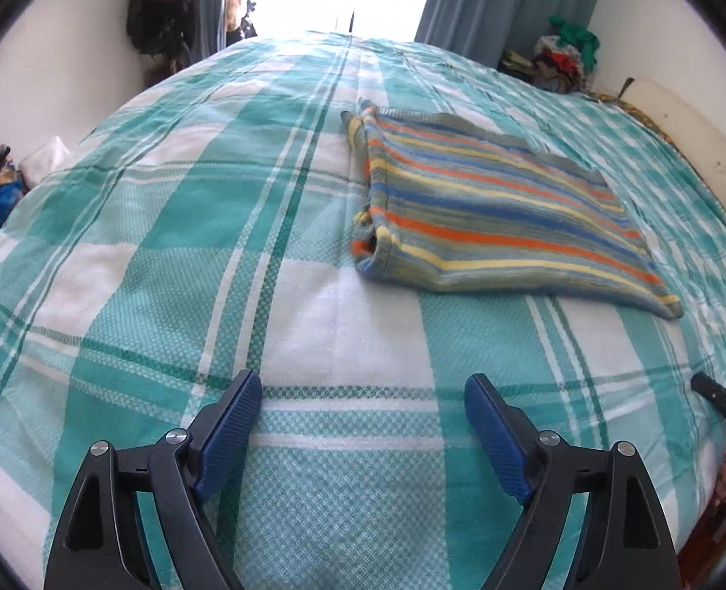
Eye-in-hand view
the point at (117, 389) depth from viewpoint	9 cm.
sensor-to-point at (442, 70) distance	62 cm.
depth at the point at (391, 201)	19 cm.
